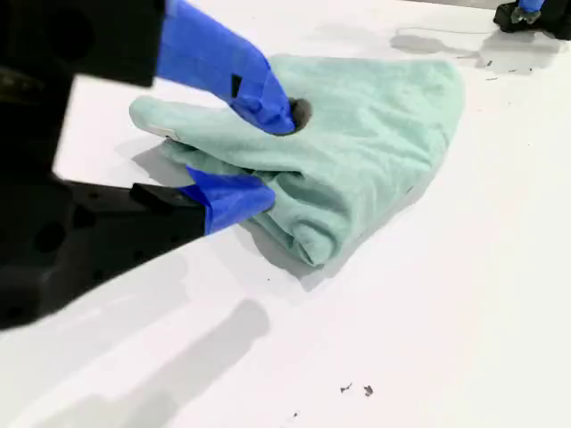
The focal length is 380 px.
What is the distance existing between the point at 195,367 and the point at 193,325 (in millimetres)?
16

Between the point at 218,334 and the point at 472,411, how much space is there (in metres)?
0.078

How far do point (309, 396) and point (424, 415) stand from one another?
1.26 inches

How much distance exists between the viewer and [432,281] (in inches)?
5.54

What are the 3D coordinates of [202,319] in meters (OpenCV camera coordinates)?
(-0.035, 0.042, 0.131)

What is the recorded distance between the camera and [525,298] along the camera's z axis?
135 millimetres

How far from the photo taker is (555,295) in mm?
136

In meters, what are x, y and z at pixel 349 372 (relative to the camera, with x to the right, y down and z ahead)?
(0.013, 0.055, 0.117)

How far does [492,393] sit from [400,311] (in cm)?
3.4

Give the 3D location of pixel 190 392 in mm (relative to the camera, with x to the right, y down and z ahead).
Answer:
(-33, 59, 113)

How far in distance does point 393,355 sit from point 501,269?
0.057 m

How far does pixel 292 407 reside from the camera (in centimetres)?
11.0

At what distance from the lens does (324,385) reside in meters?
0.114

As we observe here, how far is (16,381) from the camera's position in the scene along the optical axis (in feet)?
0.385

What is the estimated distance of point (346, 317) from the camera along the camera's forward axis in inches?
5.12

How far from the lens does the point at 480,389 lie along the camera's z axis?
0.113 metres

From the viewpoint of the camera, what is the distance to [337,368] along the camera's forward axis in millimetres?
117

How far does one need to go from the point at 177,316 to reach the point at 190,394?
0.029 meters
